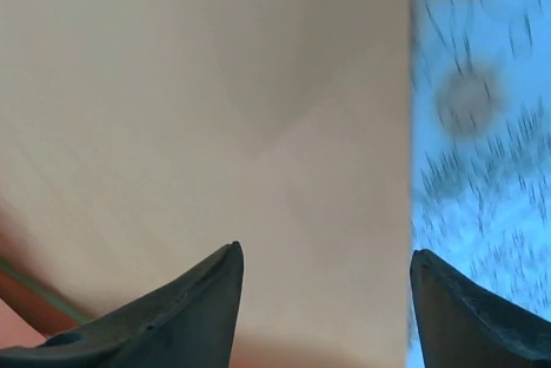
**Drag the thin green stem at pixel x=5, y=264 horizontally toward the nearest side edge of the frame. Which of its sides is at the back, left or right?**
right

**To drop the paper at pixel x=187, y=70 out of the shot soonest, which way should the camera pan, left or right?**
right

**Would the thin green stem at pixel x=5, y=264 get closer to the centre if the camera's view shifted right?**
no

